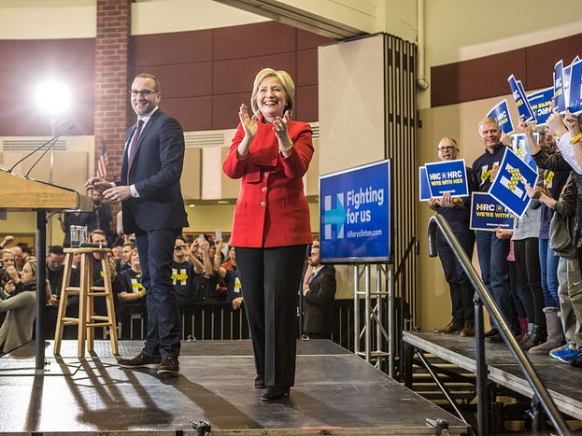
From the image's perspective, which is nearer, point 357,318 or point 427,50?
point 357,318

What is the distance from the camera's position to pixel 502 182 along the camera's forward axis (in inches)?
176

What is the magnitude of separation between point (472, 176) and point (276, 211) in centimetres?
279

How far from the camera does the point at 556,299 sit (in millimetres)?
4247

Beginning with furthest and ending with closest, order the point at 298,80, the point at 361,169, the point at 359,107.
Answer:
1. the point at 298,80
2. the point at 359,107
3. the point at 361,169

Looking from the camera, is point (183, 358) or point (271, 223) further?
point (183, 358)

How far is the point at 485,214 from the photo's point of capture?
16.8 ft

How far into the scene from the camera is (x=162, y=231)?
3805 millimetres

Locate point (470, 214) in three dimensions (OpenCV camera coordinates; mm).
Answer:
(1342, -28, 5528)

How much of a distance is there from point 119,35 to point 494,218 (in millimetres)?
7691

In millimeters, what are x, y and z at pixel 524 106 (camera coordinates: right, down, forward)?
(1443, -687, 4567)

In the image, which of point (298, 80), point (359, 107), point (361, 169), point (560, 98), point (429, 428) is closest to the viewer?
point (429, 428)

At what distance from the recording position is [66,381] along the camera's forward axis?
11.9 ft

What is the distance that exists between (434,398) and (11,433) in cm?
485

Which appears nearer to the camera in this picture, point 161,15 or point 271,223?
point 271,223

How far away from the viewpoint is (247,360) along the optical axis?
4.35 m

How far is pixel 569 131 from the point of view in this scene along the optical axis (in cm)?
359

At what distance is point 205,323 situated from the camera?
7.05 meters

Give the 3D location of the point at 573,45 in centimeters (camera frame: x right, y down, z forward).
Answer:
(279, -171, 730)

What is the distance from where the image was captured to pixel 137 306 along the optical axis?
269 inches

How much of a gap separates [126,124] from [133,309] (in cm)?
483

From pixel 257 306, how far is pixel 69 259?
1.90m

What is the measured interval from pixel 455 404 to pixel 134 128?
113 inches
